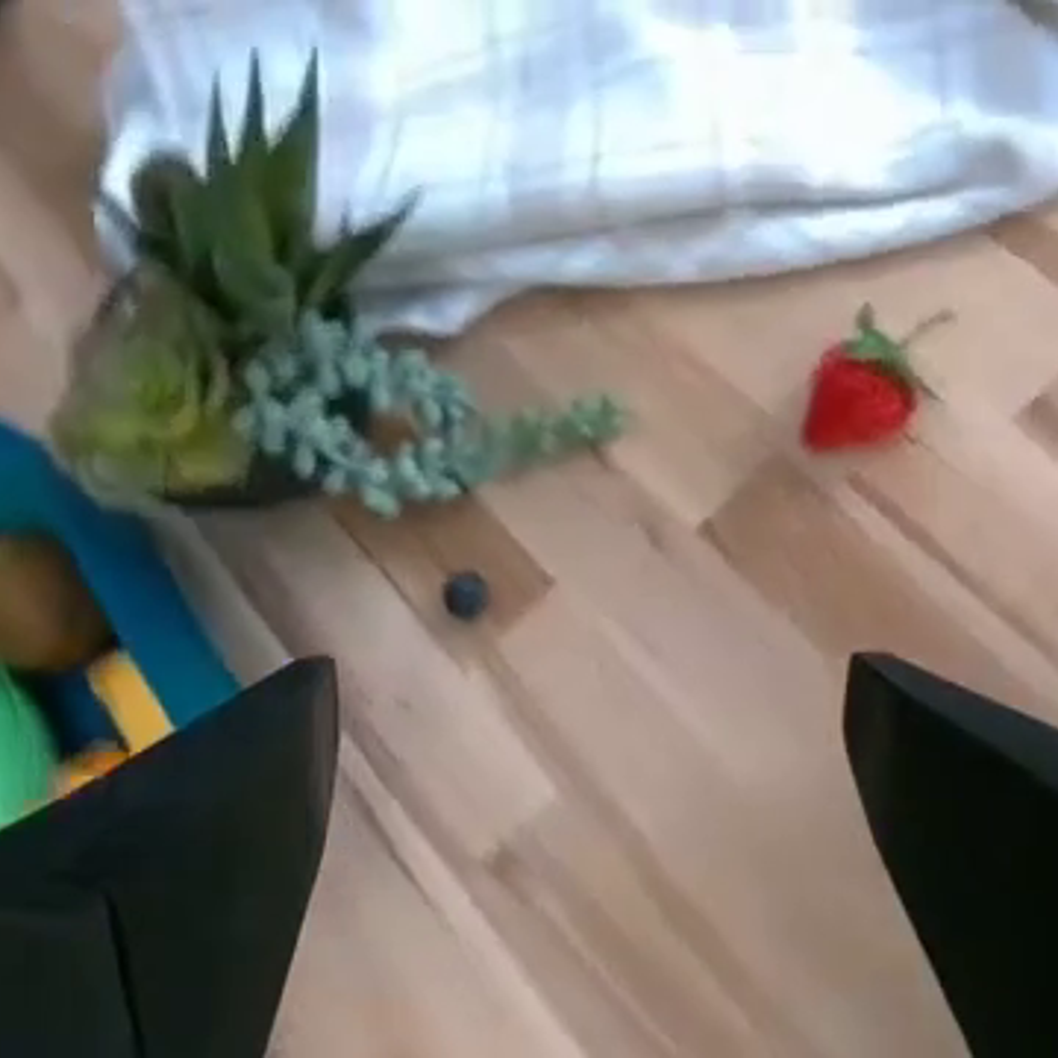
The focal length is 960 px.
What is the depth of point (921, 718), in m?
0.088
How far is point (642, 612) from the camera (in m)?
0.308
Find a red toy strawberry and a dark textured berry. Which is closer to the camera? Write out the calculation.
Red toy strawberry: at (862, 401), depth ≈ 28.2 cm
Dark textured berry: at (465, 592), depth ≈ 31.8 cm
Depths: 28.2 < 31.8
Closer: red toy strawberry
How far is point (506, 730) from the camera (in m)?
0.311
